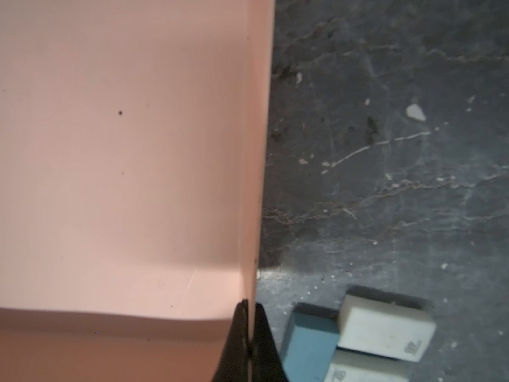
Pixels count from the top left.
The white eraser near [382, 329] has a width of 2.7 centimeters.
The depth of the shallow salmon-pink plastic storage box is 9.3 centimeters.
